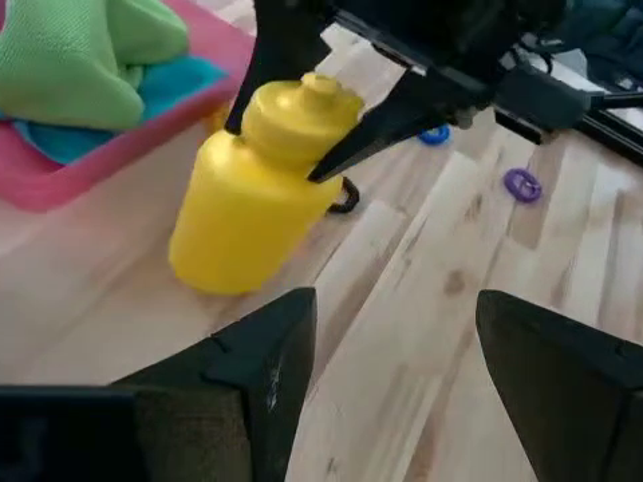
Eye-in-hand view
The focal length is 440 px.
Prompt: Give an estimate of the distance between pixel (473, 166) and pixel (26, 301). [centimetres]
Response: about 44.6 centimetres

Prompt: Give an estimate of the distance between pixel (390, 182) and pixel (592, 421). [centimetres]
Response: about 39.8 centimetres

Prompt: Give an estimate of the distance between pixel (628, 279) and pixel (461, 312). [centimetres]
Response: about 23.2 centimetres

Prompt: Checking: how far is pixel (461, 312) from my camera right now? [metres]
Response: about 0.393 metres

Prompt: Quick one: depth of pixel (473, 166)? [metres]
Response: about 0.499 metres

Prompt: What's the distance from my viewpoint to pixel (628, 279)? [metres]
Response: about 0.466 metres

